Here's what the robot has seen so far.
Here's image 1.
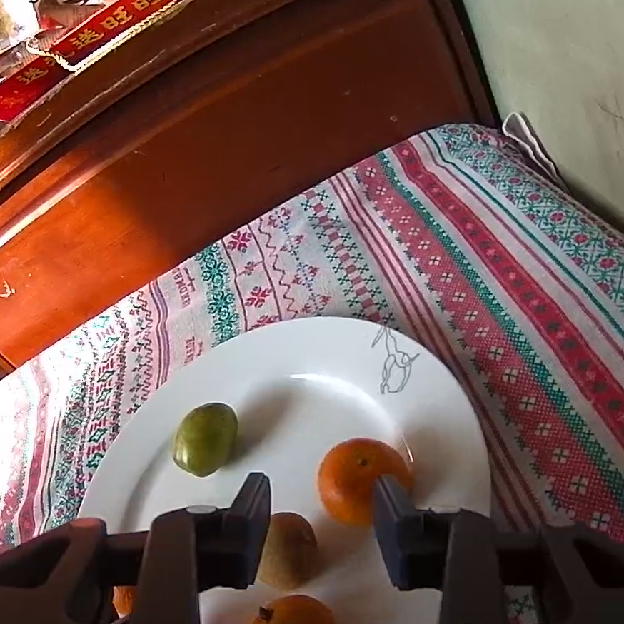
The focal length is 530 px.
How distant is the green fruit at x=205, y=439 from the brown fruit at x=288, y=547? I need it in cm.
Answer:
7.3
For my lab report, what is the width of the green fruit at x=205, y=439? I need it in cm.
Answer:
2.8
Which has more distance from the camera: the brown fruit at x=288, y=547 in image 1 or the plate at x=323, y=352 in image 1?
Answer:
plate
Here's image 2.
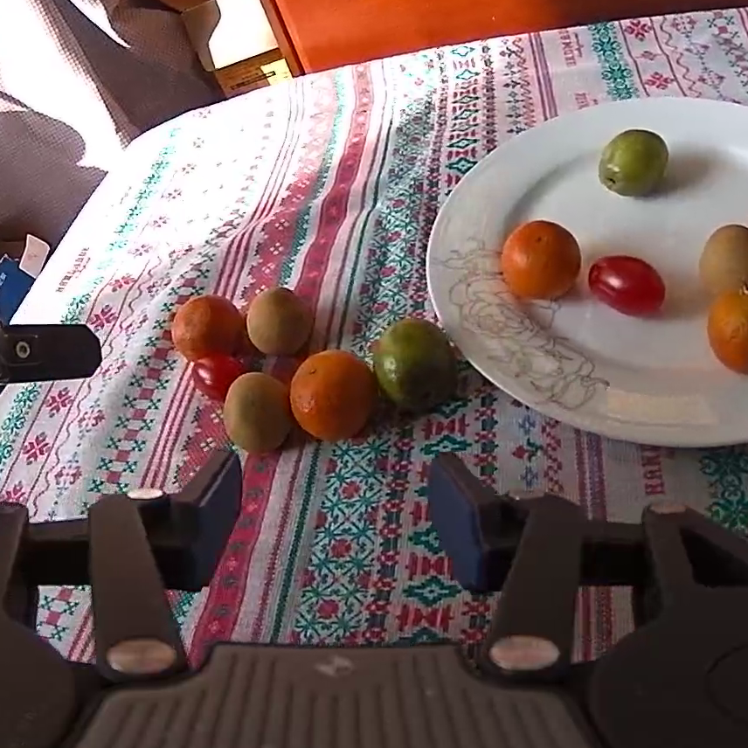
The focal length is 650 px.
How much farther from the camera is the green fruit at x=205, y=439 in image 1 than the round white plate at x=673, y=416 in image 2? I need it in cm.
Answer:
5.4
